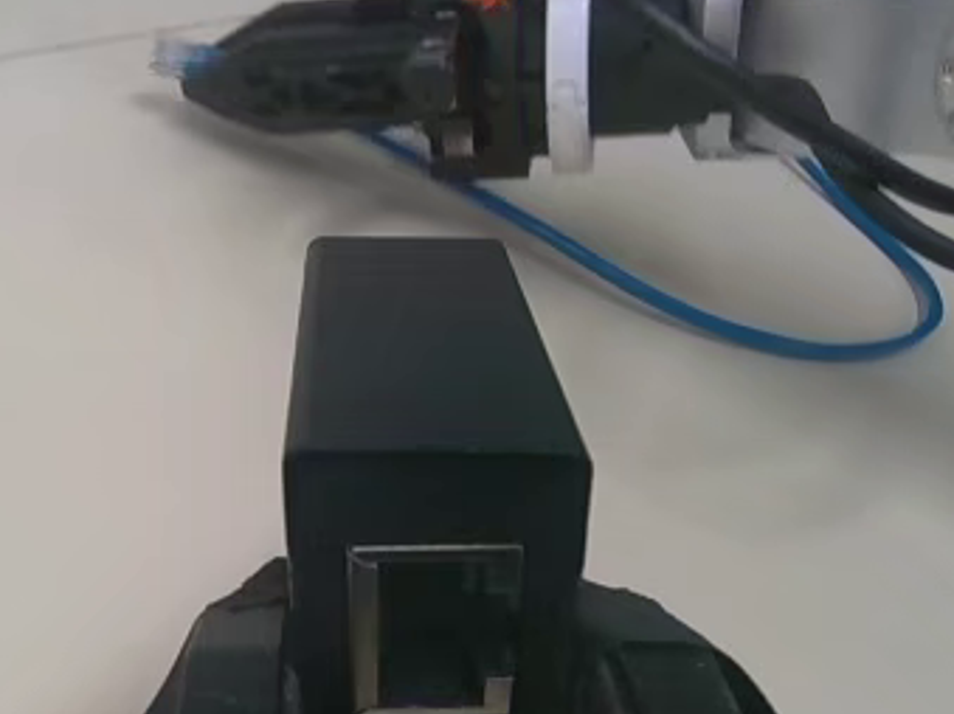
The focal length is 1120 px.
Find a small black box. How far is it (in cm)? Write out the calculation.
Position in the image: (434, 462)
Opposite edges: (291, 636), (572, 636)
Size in the image = 572 - 291 = 281 px
Actual size ≈ 1.9 cm
Depth = focal length · actual size / size in the image = 1120 · 1.9 / 281 = 7.6 cm
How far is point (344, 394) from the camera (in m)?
0.08
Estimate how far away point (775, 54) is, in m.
0.26
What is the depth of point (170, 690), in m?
0.07
